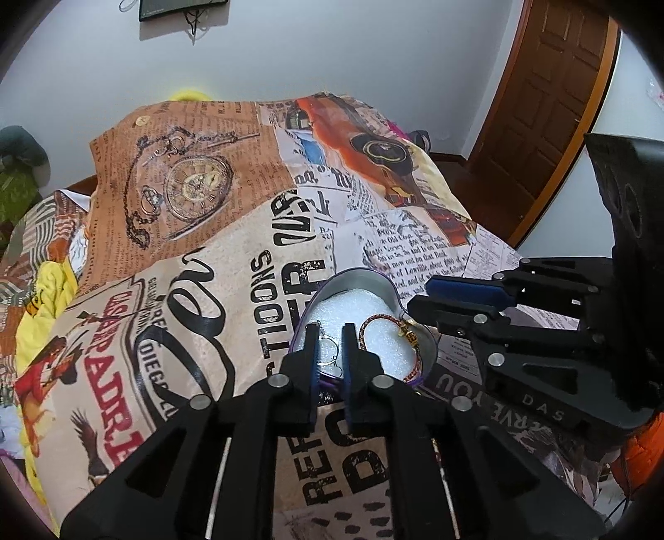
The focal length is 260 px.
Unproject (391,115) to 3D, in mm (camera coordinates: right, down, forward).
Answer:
(380, -981, 1405)

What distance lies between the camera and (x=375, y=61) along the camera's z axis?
106.2 cm

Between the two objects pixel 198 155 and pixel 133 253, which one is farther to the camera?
pixel 198 155

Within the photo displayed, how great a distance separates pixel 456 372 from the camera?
0.18 m

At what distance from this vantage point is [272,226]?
0.25 m

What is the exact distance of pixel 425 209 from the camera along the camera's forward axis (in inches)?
13.01

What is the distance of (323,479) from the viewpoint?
0.11m

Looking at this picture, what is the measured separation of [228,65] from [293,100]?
0.63 m

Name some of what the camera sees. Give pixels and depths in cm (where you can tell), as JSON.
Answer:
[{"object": "red braided bracelet", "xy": [376, 322]}, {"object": "heart-shaped tin", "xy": [384, 287], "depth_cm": 20.1}]

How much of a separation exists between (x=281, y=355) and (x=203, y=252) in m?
0.14

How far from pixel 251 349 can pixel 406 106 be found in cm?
172.2

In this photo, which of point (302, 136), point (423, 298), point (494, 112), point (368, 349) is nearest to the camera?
point (423, 298)

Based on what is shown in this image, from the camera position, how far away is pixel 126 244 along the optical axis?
318 millimetres

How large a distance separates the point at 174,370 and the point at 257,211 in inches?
8.35

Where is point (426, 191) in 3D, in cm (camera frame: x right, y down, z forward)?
(21.3, -17.3, 53.4)

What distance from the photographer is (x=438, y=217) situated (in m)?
0.31

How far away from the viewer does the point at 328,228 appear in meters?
0.28

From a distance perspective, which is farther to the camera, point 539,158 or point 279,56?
point 539,158
